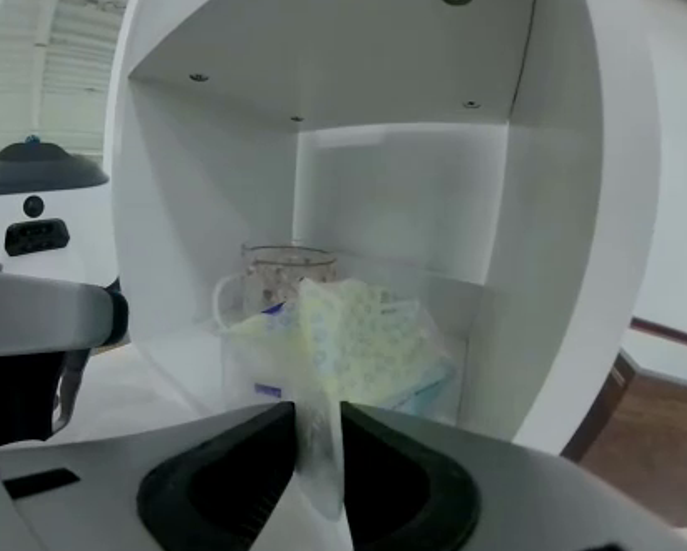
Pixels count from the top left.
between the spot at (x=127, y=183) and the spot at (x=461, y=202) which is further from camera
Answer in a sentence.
Measured from the camera, the farther of the spot at (x=127, y=183) and the spot at (x=461, y=202) is the spot at (x=461, y=202).
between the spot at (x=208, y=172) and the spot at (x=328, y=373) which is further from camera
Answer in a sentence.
Measured from the camera, the farther of the spot at (x=208, y=172) and the spot at (x=328, y=373) is the spot at (x=208, y=172).
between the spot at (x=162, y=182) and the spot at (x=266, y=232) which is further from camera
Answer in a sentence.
Measured from the camera, the farther of the spot at (x=162, y=182) and the spot at (x=266, y=232) is the spot at (x=266, y=232).
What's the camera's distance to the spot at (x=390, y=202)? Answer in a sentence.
The spot at (x=390, y=202) sits 30.2cm from the camera.
